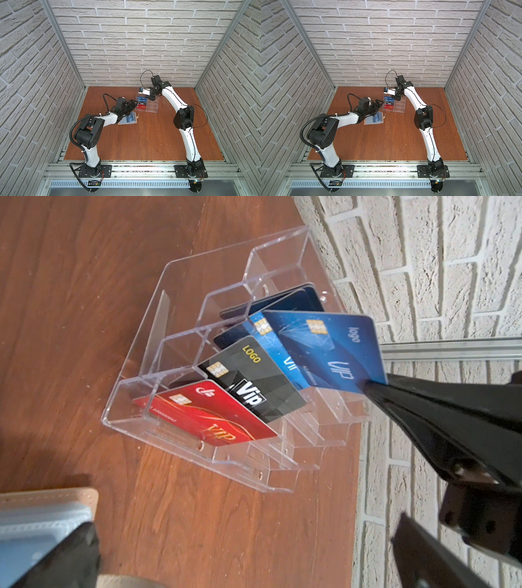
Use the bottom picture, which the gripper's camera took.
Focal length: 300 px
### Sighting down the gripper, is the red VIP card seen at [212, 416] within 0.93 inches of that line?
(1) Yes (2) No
2

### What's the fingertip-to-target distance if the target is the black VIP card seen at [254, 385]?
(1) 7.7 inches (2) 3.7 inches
2

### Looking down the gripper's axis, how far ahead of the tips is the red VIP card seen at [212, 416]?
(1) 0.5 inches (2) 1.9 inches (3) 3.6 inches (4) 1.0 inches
3

